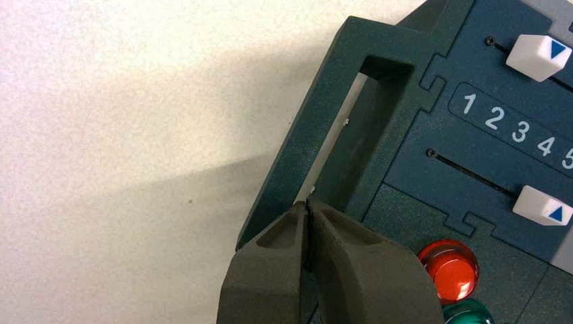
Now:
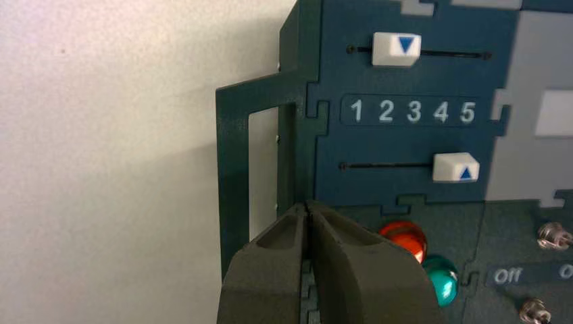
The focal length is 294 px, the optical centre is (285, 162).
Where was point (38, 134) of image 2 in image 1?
[151, 242]
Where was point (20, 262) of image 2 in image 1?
out of view
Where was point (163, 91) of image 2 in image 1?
hidden
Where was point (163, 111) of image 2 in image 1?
hidden
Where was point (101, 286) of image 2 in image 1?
out of view
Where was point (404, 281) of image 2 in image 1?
on the gripper
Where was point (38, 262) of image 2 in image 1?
out of view
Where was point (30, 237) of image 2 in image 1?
out of view
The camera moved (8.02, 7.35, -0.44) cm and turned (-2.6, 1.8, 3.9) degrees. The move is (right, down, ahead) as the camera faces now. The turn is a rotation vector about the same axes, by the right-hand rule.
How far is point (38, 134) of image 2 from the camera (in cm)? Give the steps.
Same point in image 1: (151, 242)
Lens distortion: small
With the camera's turn undone = (151, 242) rotated by (2.6, -1.8, -3.9) degrees = (147, 238)
Disparity in x = 147 - 38 = 109 px
Pixels from centre = 147 - 285 = -138 px
Depth = (focal length * move right - pixels from centre * move ahead) / disparity = (294 * 8.02 - (-138) * (-0.44)) / 109 = (2357.88 - 60.72) / 109 = 2297.16 / 109 = 21.1 cm
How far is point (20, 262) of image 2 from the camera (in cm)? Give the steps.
Same point in image 1: out of view, so can't triangulate
Estimated depth ≈ 22.6 cm
